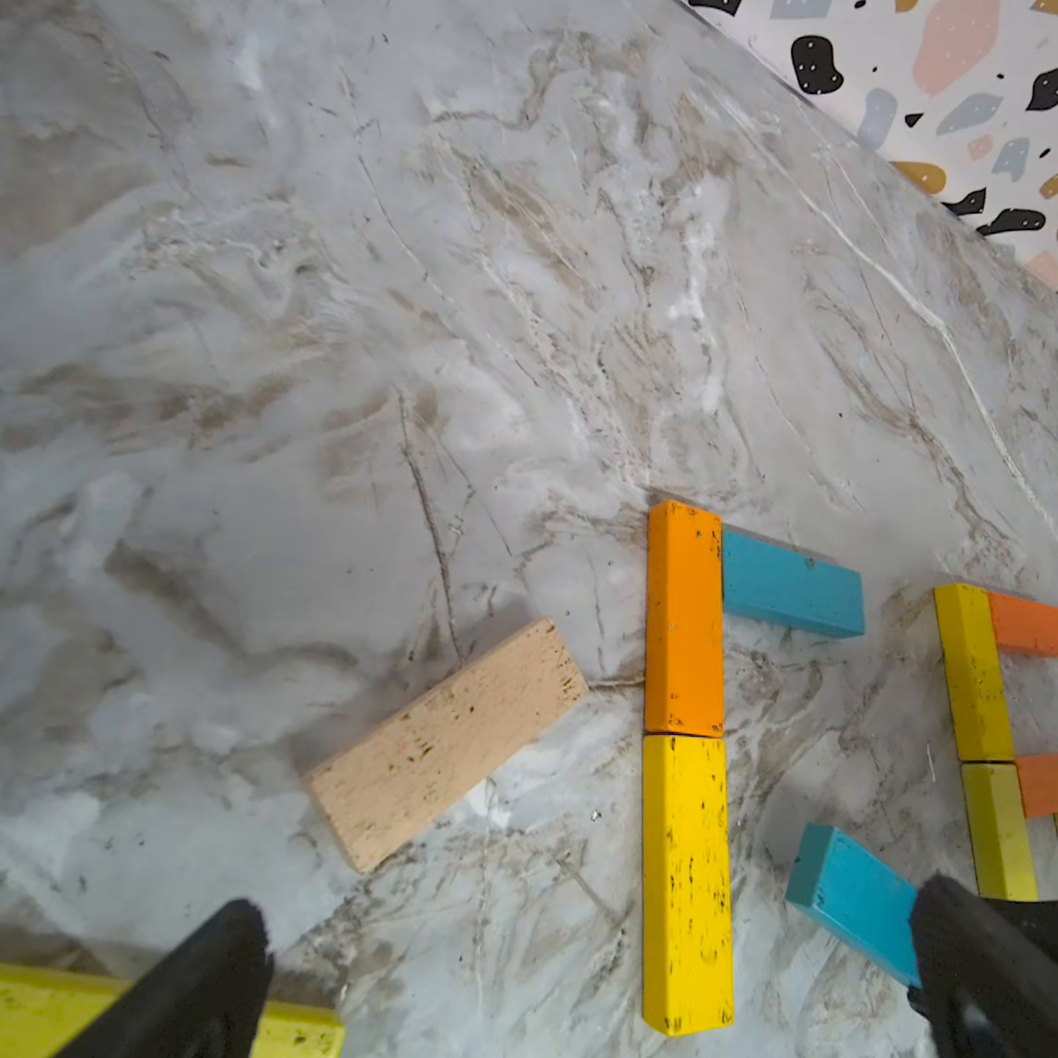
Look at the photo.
The pale wood plank @ (449, 741) — real length, in inches? -> 3.4
What's the depth to the pale wood plank @ (449, 741), in inches? -> 7.4
0.74 inches of clearance, enough for the pale wood plank @ (449, 741)? -> nope
